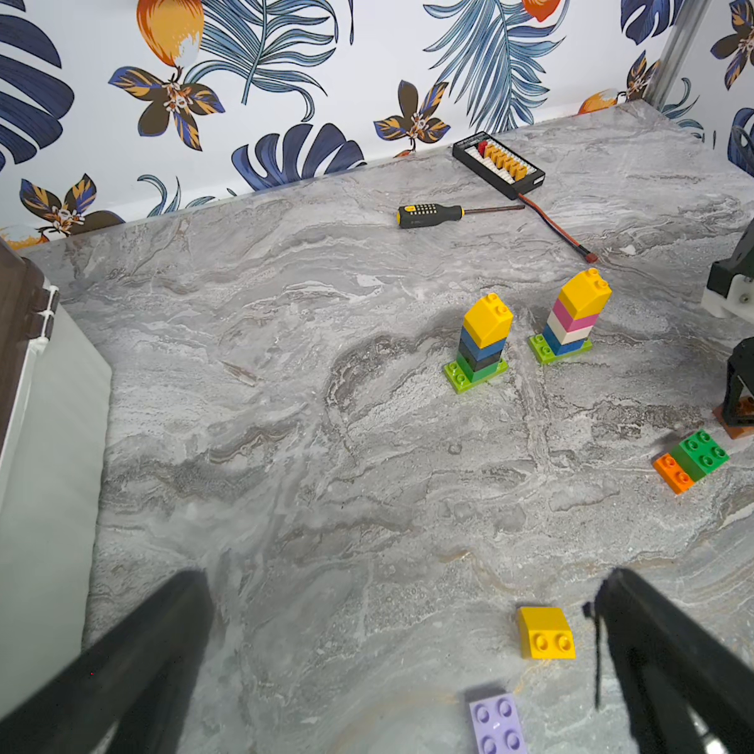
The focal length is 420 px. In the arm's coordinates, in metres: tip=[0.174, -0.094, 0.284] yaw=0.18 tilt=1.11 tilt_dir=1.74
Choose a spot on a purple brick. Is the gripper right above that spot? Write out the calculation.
Purple brick: at (492, 713)
Spot straight below the gripper: (396, 664)
Gap right in the image ≈ 0.066 m
Gap up in the image ≈ -0.027 m
Image right, in the arm's axes = (cos(yaw), sin(yaw)) = (cos(0.18), sin(0.18)) = (0.984, 0.179)
Image up, in the arm's axes = (-sin(yaw), cos(yaw)) = (-0.179, 0.984)
Move = gap right · image right + gap up · image up = 0.066 · (0.984, 0.179) + (-0.027) · (-0.179, 0.984) = (0.070, -0.015) m
New position = tip + move = (0.174, -0.094) + (0.070, -0.015) = (0.244, -0.109) m
Distance to move = √(0.070² + (-0.015)²) = 0.072 m
Lined up (within 0.02 m)? 0.072 ≥ 0.02, so no
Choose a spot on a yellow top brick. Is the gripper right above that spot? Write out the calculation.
Yellow top brick: at (488, 320)
Spot straight below the gripper: (396, 664)
Gap right in the image ≈ 0.082 m
Gap up in the image ≈ 0.242 m
Image right, in the arm's axes = (cos(yaw), sin(yaw)) = (cos(0.18), sin(0.18)) = (0.984, 0.179)
Image up, in the arm's axes = (-sin(yaw), cos(yaw)) = (-0.179, 0.984)
Move = gap right · image right + gap up · image up = 0.082 · (0.984, 0.179) + 0.242 · (-0.179, 0.984) = (0.037, 0.253) m
New position = tip + move = (0.174, -0.094) + (0.037, 0.253) = (0.211, 0.159) m
Distance to move = √(0.037² + 0.253²) = 0.256 m
Lined up (within 0.02 m)? 0.256 ≥ 0.02, so no
